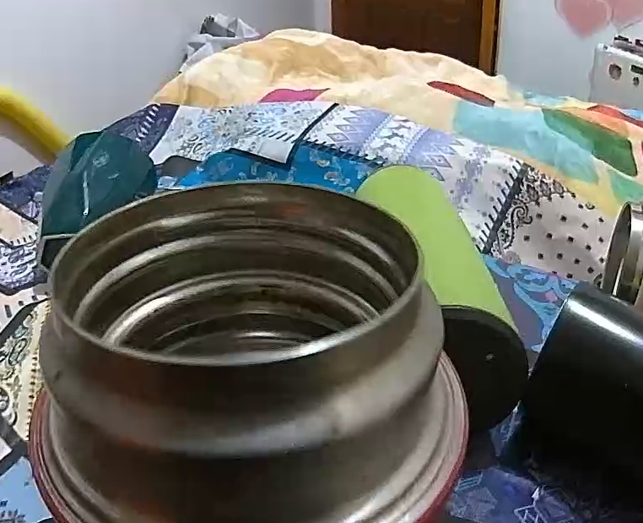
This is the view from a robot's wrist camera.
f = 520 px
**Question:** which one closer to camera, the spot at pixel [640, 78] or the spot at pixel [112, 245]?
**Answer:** the spot at pixel [112, 245]

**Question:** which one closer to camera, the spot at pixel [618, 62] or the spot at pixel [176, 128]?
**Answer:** the spot at pixel [176, 128]

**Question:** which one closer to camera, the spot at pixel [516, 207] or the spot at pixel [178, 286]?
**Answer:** the spot at pixel [178, 286]

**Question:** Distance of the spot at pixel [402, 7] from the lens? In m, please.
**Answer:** 2.505 m

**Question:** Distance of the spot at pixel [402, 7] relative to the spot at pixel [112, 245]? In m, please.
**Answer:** 2.815 m

